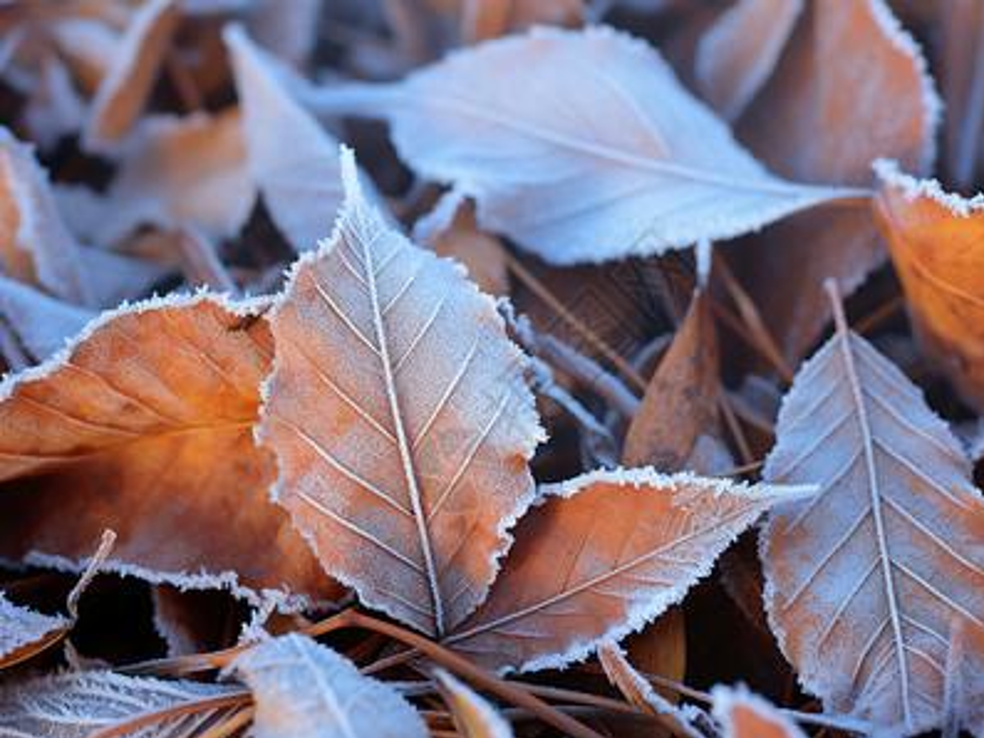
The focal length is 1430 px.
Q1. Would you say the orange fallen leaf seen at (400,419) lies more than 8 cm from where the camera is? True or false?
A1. True

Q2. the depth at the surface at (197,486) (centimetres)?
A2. 21.3 cm

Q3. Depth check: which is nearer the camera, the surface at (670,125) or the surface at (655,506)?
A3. The surface at (655,506)

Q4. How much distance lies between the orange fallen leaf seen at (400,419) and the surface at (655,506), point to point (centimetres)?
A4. 3.7 cm

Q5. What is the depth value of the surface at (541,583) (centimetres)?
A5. 20.1 cm

